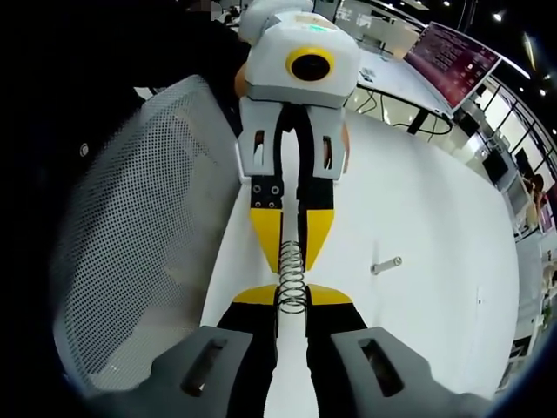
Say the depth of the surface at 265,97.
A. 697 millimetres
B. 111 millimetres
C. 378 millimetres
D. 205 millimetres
B.
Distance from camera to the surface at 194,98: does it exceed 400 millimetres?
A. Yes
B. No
B.
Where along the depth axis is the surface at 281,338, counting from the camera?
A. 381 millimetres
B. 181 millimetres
B.
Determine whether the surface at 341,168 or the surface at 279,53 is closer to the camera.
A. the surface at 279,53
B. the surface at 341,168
A.
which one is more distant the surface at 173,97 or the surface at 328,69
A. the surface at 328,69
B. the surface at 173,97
B.
